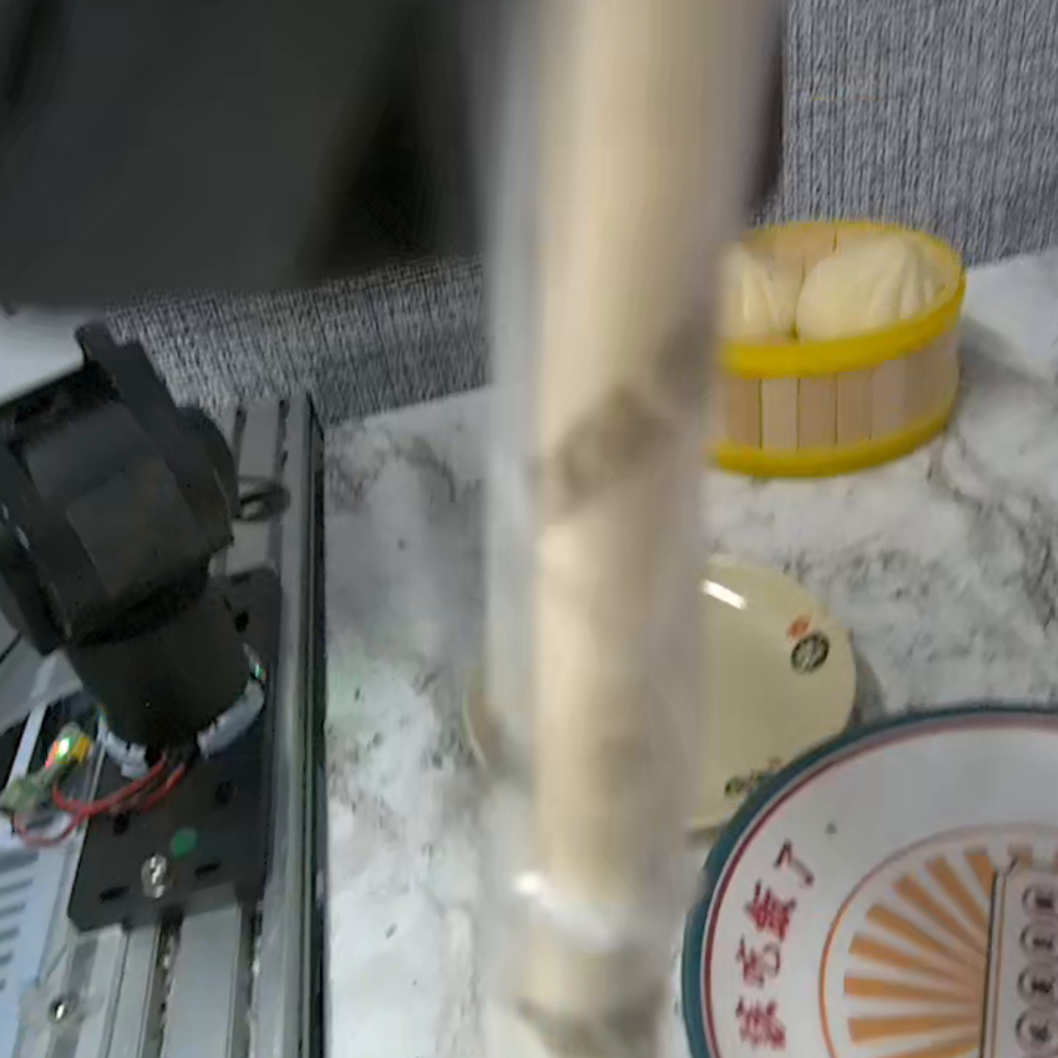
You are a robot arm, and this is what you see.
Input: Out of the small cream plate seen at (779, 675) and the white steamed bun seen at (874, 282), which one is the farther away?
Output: The white steamed bun
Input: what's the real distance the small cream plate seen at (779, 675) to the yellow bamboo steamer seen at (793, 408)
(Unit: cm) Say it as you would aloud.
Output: Sixteen centimetres
